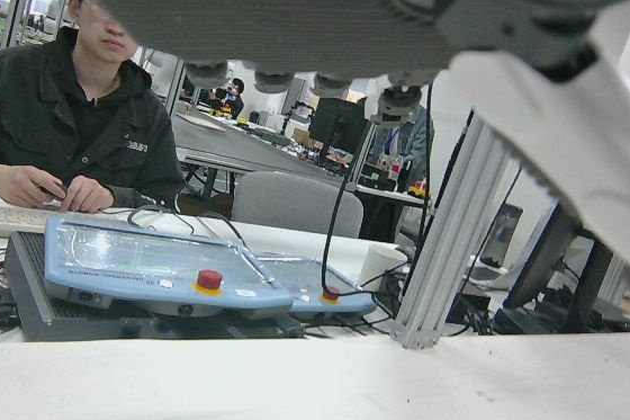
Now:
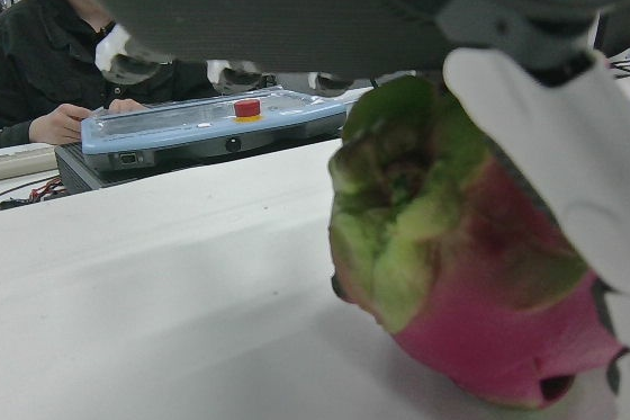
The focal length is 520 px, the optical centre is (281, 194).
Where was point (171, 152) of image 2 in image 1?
[128, 302]
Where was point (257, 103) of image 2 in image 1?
[219, 278]
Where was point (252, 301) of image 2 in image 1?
out of view
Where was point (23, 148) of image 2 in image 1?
out of view
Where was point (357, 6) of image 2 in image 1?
on the gripper
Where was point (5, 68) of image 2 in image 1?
out of view
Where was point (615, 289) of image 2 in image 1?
out of view
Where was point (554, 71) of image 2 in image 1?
on the gripper
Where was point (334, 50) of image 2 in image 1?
on the gripper
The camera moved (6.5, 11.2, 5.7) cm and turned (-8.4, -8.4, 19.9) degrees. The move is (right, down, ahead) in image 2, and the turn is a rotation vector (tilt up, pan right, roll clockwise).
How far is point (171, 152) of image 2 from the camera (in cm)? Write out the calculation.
Same point in image 1: (128, 302)
Lens distortion: small
Without the rotation = (128, 302) rotated by (8.4, 8.4, -19.9) degrees = (240, 254)
Parallax in y = 254 - 152 = 102 px
Pixels from centre = 254 - 194 = 60 px
Depth = (focal length * move down - pixels from centre * move ahead) / parallax = (520 * 11.2 - 60 * 5.7) / 102 = (5824 - 342) / 102 = 5482 / 102 = 53.7 cm
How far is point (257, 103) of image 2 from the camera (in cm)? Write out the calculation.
Same point in image 1: (219, 278)
Lens distortion: small
Without the rotation = (219, 278) rotated by (8.4, 8.4, -19.9) degrees = (313, 205)
Parallax in y = 205 - 103 = 102 px
Pixels from centre = 205 - 194 = 11 px
Depth = (focal length * move down - pixels from centre * move ahead) / parallax = (520 * 11.2 - 11 * 5.7) / 102 = (5824 - 62.7) / 102 = 5761.3 / 102 = 56.5 cm
